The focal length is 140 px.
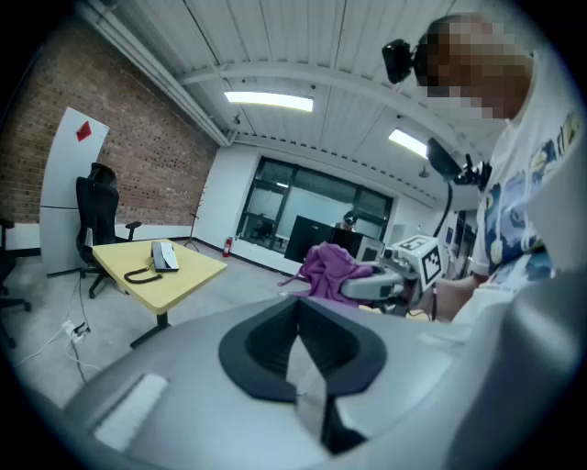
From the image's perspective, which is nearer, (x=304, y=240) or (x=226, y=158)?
(x=304, y=240)

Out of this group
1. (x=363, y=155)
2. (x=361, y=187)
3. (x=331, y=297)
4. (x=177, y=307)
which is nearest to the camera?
(x=331, y=297)

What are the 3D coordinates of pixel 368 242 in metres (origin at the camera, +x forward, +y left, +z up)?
(1.067, -0.612, -0.101)

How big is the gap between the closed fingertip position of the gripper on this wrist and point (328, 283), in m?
0.11

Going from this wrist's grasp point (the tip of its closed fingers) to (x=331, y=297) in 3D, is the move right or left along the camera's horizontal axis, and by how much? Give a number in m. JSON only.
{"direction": "right", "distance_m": 0.049}

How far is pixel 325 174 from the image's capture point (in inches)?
127.58

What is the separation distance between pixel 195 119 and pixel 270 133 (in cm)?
152.6

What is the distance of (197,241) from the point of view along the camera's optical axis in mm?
3009

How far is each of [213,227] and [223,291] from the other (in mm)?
1891

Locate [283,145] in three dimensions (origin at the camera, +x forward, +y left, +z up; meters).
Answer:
(2.808, 0.232, 1.898)

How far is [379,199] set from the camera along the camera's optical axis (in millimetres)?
3209

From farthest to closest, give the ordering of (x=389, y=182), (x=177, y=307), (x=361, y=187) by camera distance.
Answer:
(x=361, y=187) > (x=389, y=182) > (x=177, y=307)

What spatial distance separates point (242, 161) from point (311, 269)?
348.9cm

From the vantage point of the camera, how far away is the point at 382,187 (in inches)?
113.63

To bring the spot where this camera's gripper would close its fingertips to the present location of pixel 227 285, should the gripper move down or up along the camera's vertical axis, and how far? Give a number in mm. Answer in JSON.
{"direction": "down", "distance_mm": 743}

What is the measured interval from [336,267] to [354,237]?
995 millimetres

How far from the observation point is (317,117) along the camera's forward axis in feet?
5.91

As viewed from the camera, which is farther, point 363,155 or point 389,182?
point 389,182

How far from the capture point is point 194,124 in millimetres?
1980

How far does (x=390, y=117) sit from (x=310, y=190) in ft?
7.25

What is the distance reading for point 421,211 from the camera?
279.5cm

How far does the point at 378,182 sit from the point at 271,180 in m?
2.51

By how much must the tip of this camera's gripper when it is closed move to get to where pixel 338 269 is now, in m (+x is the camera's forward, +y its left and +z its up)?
(0.090, -0.059, -0.005)

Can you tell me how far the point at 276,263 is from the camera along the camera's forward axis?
3047mm

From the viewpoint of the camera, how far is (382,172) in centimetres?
273.3

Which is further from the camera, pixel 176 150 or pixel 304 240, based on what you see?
pixel 176 150

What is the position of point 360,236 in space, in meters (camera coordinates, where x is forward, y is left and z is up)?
(1.052, -0.535, -0.046)
